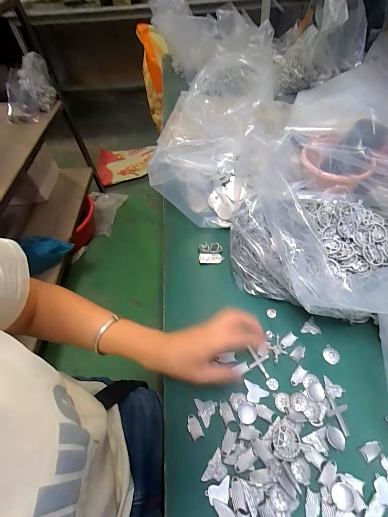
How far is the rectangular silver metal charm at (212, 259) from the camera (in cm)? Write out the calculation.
Opposite edges: (198, 258), (223, 258)
Physical span ≈ 4.9 cm
Span in pixels = 223 - 198 = 25 px
Focal length ≈ 270 px
Depth = focal length × physical span / span in pixels = 270 × 4.9 / 25 = 52.9 cm
